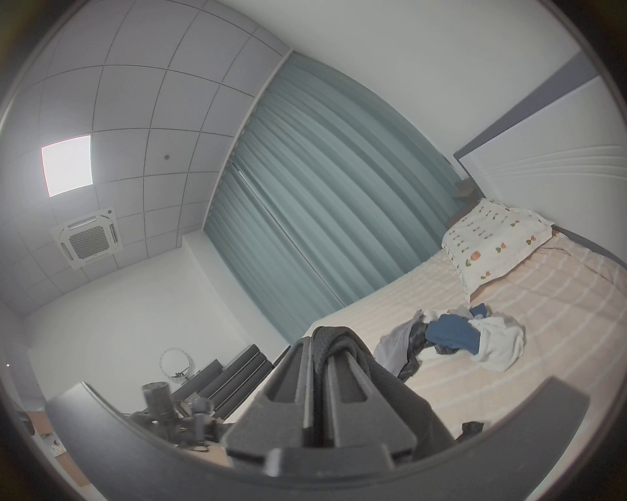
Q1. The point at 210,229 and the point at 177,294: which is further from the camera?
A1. the point at 210,229

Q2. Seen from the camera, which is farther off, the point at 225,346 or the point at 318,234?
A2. the point at 225,346

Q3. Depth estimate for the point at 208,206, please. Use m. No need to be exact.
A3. 2.7 meters

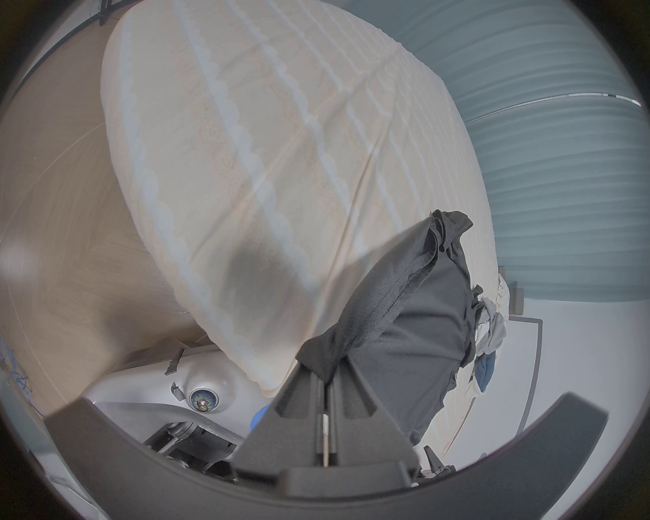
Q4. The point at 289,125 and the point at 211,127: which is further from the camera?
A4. the point at 289,125

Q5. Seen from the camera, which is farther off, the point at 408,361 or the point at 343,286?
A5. the point at 408,361

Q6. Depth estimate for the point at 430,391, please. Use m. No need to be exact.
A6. 0.3 meters

